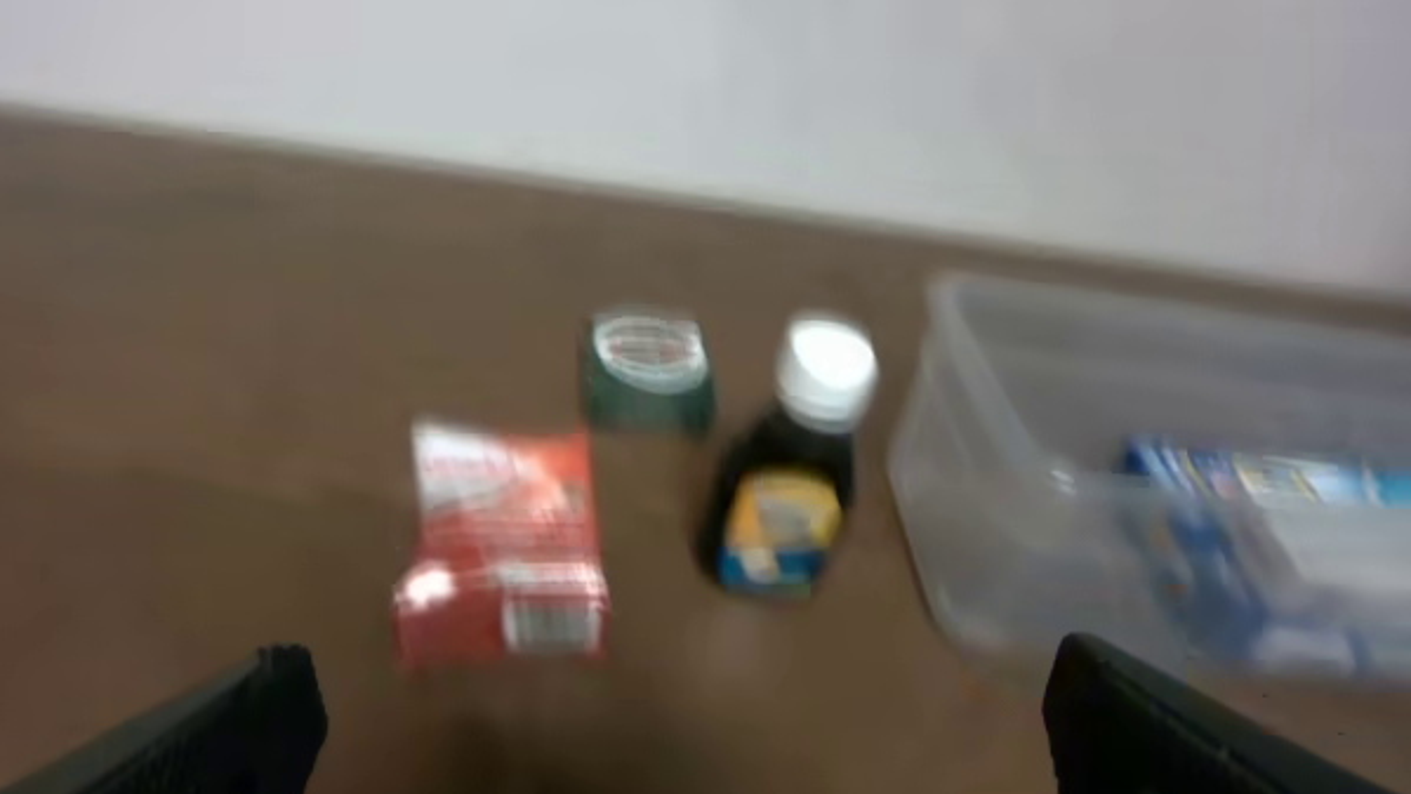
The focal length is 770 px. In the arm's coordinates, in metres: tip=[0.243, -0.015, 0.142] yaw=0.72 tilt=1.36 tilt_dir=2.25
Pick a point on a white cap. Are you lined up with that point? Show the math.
White cap: pixel (830, 371)
Spot straight below the gripper: below the picture
Gap right in the picture ≈ 0.060 m
Gap up in the picture ≈ 0.139 m
Picture right, in the arm's axes = (cos(yaw), sin(yaw)) = (cos(0.72), sin(0.72)) = (0.752, 0.659)
Picture up, in the arm's axes = (-sin(yaw), cos(yaw)) = (-0.659, 0.752)
Move = gap right × picture right + gap up × picture up = 0.060 × (0.752, 0.659) + 0.139 × (-0.659, 0.752) = (-0.046, 0.144) m
Goal = tip + move = (0.243, -0.015) + (-0.046, 0.144) = (0.197, 0.129) m
Length of the move = √((-0.046)² + 0.144²) = 0.151 m
Lined up (within 0.02 m)? 0.151 ≥ 0.02, so no
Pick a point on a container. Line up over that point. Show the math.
Container: pixel (1065, 371)
Spot straight below the gripper: below the picture
Gap right in the picture ≈ 0.204 m
Gap up in the picture ≈ 0.234 m
Picture right, in the arm's axes = (cos(yaw), sin(yaw)) = (cos(0.72), sin(0.72)) = (0.752, 0.659)
Picture up, in the arm's axes = (-sin(yaw), cos(yaw)) = (-0.659, 0.752)
Move = gap right × picture right + gap up × picture up = 0.204 × (0.752, 0.659) + 0.234 × (-0.659, 0.752) = (-0.001, 0.310) m
Goal = tip + move = (0.243, -0.015) + (-0.001, 0.310) = (0.242, 0.295) m
Length of the move = √((-0.001)² + 0.310²) = 0.310 m
Lined up to begin with (within 0.02 m)? 0.310 ≥ 0.02, so no
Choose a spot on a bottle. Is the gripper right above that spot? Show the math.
Bottle: pixel (783, 495)
Spot straight below the gripper: below the picture
Gap right in the picture ≈ 0.058 m
Gap up in the picture ≈ 0.135 m
Picture right, in the arm's axes = (cos(yaw), sin(yaw)) = (cos(0.72), sin(0.72)) = (0.752, 0.659)
Picture up, in the arm's axes = (-sin(yaw), cos(yaw)) = (-0.659, 0.752)
Move = gap right × picture right + gap up × picture up = 0.058 × (0.752, 0.659) + 0.135 × (-0.659, 0.752) = (-0.045, 0.140) m
Goal = tip + move = (0.243, -0.015) + (-0.045, 0.140) = (0.198, 0.125) m
Length of the move = √((-0.045)² + 0.140²) = 0.147 m
Lined up (within 0.02 m)? 0.147 ≥ 0.02, so no
